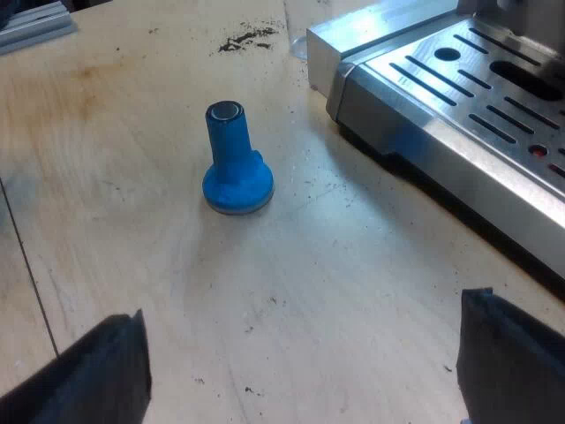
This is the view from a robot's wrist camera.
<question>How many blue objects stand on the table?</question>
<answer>Just one.</answer>
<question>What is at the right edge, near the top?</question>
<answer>It is a metal drip tray with slots and holes, part of a larger steel appliance.</answer>
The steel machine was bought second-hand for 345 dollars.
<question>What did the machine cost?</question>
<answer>It cost 345 dollars.</answer>
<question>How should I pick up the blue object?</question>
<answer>Grip it around its narrow upright stem and lift it straight up.</answer>
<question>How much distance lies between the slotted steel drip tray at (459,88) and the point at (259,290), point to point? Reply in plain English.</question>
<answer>approx 18.8cm</answer>
